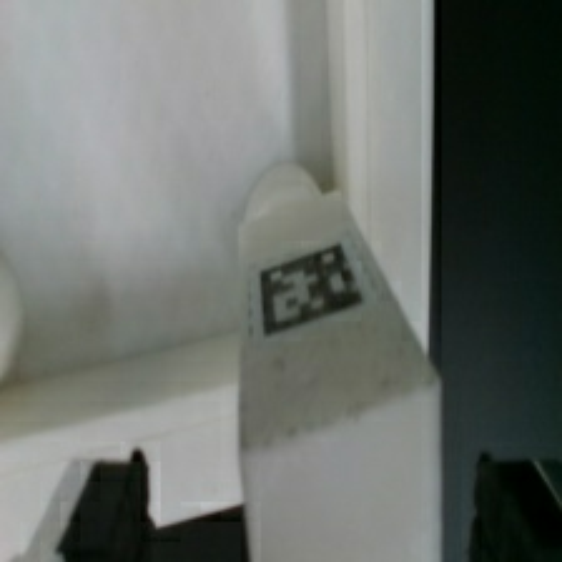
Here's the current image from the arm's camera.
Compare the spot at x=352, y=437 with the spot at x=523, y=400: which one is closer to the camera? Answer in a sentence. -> Of the spot at x=352, y=437 and the spot at x=523, y=400, the lower depth value goes to the spot at x=352, y=437.
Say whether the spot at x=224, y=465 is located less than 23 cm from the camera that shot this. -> yes
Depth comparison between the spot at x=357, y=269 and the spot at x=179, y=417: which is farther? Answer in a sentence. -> Comparing how far the spot at x=357, y=269 and the spot at x=179, y=417 are from the camera, the farther is the spot at x=179, y=417.
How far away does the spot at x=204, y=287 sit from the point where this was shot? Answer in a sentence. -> Seen from the camera, the spot at x=204, y=287 lies at a depth of 15.0 cm.
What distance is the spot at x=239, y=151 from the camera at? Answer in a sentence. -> The picture puts the spot at x=239, y=151 at a depth of 14.2 cm.
